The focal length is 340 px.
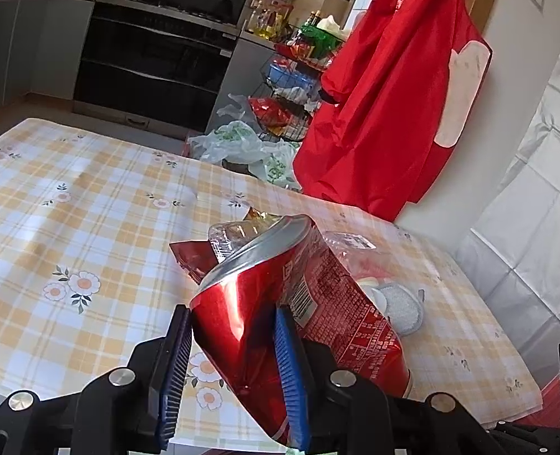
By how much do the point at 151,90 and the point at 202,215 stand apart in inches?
64.53

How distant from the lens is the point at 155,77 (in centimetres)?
179.7

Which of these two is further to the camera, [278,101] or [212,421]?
[278,101]

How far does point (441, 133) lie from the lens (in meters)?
0.734

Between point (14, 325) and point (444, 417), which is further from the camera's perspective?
point (14, 325)

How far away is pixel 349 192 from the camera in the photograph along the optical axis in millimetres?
836

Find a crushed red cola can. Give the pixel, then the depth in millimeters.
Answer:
(261, 301), 113 millimeters

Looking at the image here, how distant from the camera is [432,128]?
0.728 m

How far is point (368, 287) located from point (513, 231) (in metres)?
0.703

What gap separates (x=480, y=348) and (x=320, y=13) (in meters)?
1.406

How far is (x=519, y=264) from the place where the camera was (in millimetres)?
854

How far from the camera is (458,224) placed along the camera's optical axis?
0.963 m

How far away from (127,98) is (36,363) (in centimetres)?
196.9

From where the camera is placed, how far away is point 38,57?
59.14 inches

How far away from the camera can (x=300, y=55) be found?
4.451 ft

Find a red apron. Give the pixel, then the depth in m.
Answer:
[394, 79], 0.688 m

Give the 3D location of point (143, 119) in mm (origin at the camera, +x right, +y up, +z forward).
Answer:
(-832, 680, 1929)

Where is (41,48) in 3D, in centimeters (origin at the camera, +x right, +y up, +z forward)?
(-139.6, 110.3, 147.3)

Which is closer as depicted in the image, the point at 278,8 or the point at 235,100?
the point at 235,100
